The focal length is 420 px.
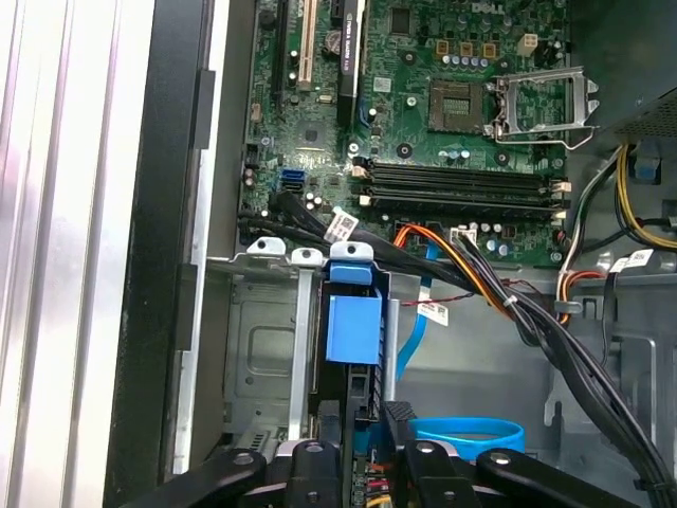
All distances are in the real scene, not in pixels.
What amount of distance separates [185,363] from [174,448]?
3.1 centimetres

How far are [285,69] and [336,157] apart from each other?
0.078m

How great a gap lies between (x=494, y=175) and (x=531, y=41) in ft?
0.356

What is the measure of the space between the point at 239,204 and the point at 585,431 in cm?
27.3

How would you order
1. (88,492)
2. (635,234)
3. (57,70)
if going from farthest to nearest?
(57,70) > (88,492) > (635,234)

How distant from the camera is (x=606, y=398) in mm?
214

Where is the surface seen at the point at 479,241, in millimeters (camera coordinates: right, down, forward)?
(106, -13, 310)

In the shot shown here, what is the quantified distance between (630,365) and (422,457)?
26.8 centimetres

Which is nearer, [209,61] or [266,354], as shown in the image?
[209,61]

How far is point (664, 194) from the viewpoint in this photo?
13.02 inches

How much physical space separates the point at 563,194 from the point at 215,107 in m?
0.259

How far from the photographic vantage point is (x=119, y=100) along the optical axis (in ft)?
1.107

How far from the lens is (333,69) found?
1.047 feet

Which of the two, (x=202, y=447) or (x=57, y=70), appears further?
(x=57, y=70)

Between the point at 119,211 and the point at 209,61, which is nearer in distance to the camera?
the point at 209,61

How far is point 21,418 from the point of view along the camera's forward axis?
0.315 m

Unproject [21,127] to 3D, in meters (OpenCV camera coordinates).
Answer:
(-0.253, -0.106, 0.334)

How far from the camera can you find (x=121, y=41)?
34.2cm

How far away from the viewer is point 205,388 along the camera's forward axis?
9.65 inches

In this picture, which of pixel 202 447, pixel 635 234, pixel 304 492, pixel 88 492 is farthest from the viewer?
pixel 88 492

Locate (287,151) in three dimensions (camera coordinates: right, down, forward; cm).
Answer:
(-3.7, -8.0, 31.5)

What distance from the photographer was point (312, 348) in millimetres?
171

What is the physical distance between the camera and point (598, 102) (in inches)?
11.54
